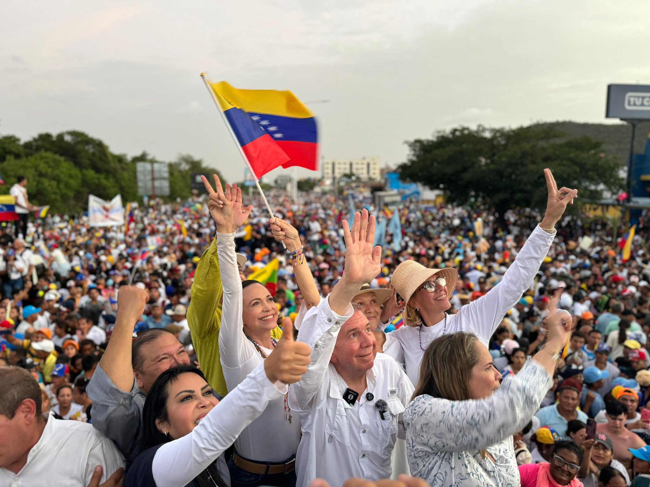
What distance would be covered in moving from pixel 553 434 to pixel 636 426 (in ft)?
3.90

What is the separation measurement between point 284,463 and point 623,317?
658cm

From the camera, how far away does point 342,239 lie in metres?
18.7

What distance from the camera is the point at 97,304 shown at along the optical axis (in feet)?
27.6

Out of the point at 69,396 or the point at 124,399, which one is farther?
the point at 69,396

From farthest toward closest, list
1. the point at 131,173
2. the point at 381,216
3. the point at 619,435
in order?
the point at 131,173
the point at 381,216
the point at 619,435

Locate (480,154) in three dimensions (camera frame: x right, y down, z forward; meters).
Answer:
(9.26, -5.32, 29.62)

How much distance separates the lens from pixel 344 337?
225cm

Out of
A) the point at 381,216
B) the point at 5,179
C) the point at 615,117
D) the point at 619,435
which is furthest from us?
the point at 5,179

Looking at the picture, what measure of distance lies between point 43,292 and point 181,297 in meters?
2.87

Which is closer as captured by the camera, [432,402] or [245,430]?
[432,402]

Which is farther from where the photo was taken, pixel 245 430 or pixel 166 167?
pixel 166 167

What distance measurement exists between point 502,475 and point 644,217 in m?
31.1

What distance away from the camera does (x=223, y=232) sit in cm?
253

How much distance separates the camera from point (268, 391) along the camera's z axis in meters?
1.60

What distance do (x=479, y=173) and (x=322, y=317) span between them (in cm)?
2766

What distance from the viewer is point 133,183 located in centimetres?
4935

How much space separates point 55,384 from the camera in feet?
16.8

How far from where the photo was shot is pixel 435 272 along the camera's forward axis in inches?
126

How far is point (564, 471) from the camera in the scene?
9.13 feet

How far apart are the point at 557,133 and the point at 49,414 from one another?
103ft

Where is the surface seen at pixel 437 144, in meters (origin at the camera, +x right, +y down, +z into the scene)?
(7.55, -6.63, 33.50)

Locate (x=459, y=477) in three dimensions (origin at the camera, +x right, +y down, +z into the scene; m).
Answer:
(0.49, 0.86, 1.82)
